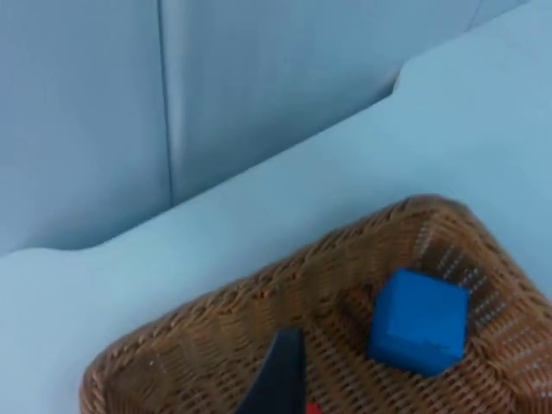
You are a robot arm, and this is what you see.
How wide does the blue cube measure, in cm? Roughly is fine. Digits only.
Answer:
6
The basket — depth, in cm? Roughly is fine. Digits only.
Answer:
34
